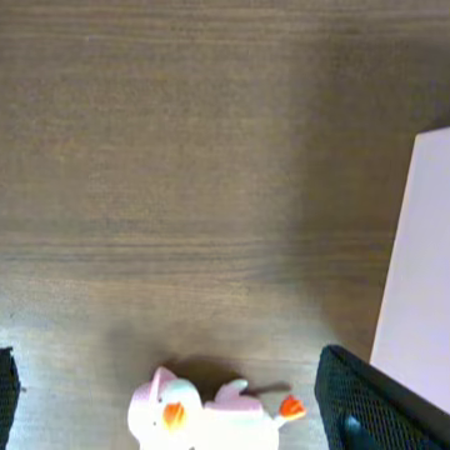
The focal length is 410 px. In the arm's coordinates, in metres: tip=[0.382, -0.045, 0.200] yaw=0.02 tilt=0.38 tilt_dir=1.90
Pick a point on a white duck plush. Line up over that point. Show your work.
White duck plush: at (175, 424)
Going straight down, the gripper lands at: (202, 244)
Error right in the image ≈ -0.015 m
Error up in the image ≈ -0.118 m
Image right, in the arm's axes = (cos(yaw), sin(yaw)) = (cos(0.02), sin(0.02)) = (1.000, 0.020)
Image up, in the arm's axes = (-sin(yaw), cos(yaw)) = (-0.020, 1.000)
Move = error right × image right + error up × image up = -0.015 × (1.000, 0.020) + (-0.118) × (-0.020, 1.000) = (-0.013, -0.118) m
Goal = tip + move = (0.382, -0.045) + (-0.013, -0.118) = (0.369, -0.163) m
Length of the move = √((-0.013)² + (-0.118)²) = 0.119 m
Lined up before the move (within 0.02 m)? 0.119 ≥ 0.02, so no
